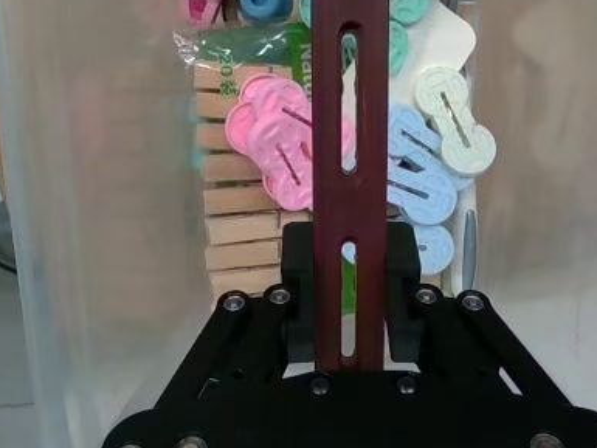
* **nearer the camera, point (407, 306) or point (16, 436):** Point (407, 306)
* **camera-to-point (431, 419) distance:** 116 mm
* **point (462, 422) camera depth:** 116 mm
* **nearer item, point (326, 284) vs point (22, 386):** Point (326, 284)
* **measured depth of point (591, 445):** 110 mm
